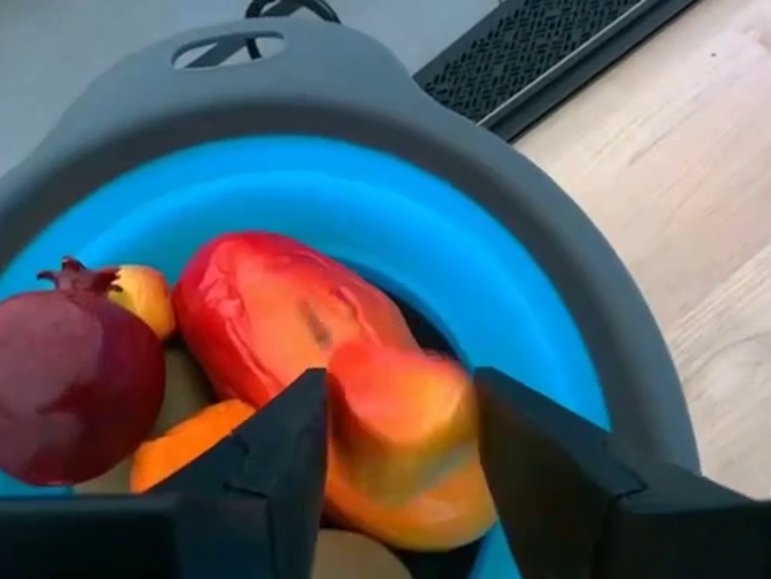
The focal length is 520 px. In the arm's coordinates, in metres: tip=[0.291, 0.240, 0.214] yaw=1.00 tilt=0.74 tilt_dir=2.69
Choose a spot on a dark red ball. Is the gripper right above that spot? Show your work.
Dark red ball: at (57, 386)
Where the gripper would land: (397, 385)
Offset right in the picture ≈ -0.074 m
Offset up in the picture ≈ 0.001 m
Picture right, in the arm's axes = (cos(yaw), sin(yaw)) = (cos(1.00), sin(1.00)) = (0.540, 0.841)
Picture up, in the arm's axes = (-sin(yaw), cos(yaw)) = (-0.841, 0.540)
Move = offset right * picture right + offset up * picture up = -0.074 * (0.540, 0.841) + 0.001 * (-0.841, 0.540) = (-0.041, -0.062) m
New position = tip + move = (0.291, 0.240) + (-0.041, -0.062) = (0.250, 0.178) m
Distance to move = sqrt((-0.041)^2 + (-0.062)^2) = 0.074 m
Lined up (within 0.02 m)? 0.074 >= 0.02, so no
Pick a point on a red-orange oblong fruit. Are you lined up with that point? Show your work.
Red-orange oblong fruit: at (314, 346)
Where the gripper would land: (397, 385)
Offset right in the picture ≈ -0.022 m
Offset up in the picture ≈ 0.016 m
Picture right, in the arm's axes = (cos(yaw), sin(yaw)) = (cos(1.00), sin(1.00)) = (0.540, 0.841)
Picture up, in the arm's axes = (-sin(yaw), cos(yaw)) = (-0.841, 0.540)
Move = offset right * picture right + offset up * picture up = -0.022 * (0.540, 0.841) + 0.016 * (-0.841, 0.540) = (-0.025, -0.010) m
New position = tip + move = (0.291, 0.240) + (-0.025, -0.010) = (0.266, 0.230) m
Distance to move = sqrt((-0.025)^2 + (-0.010)^2) = 0.027 m
Lined up (within 0.02 m)? 0.027 >= 0.02, so no
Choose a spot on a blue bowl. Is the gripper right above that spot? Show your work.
Blue bowl: at (538, 242)
Where the gripper would land: (397, 385)
Offset right in the picture ≈ 0.035 m
Offset up in the picture ≈ 0.036 m
Picture right, in the arm's axes = (cos(yaw), sin(yaw)) = (cos(1.00), sin(1.00)) = (0.540, 0.841)
Picture up, in the arm's axes = (-sin(yaw), cos(yaw)) = (-0.841, 0.540)
Move = offset right * picture right + offset up * picture up = 0.035 * (0.540, 0.841) + 0.036 * (-0.841, 0.540) = (-0.011, 0.049) m
New position = tip + move = (0.291, 0.240) + (-0.011, 0.049) = (0.280, 0.289) m
Distance to move = sqrt((-0.011)^2 + 0.049^2) = 0.050 m
Lined up (within 0.02 m)? 0.050 >= 0.02, so no
